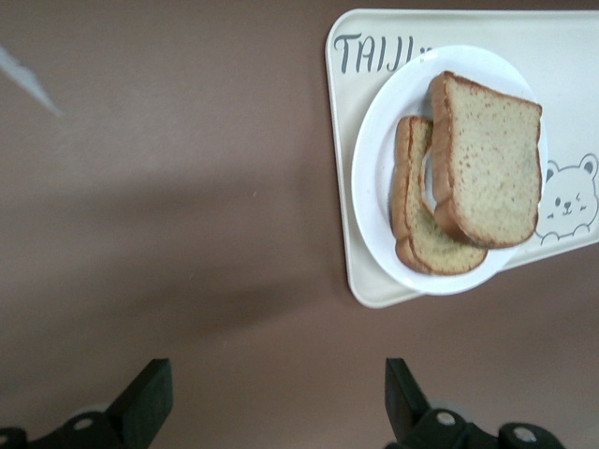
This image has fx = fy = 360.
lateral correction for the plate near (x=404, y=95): right
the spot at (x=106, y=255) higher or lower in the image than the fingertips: higher
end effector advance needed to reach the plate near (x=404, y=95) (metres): 0.171
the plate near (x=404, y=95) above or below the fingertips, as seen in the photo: above
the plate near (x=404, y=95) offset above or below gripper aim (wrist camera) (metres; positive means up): 0.166
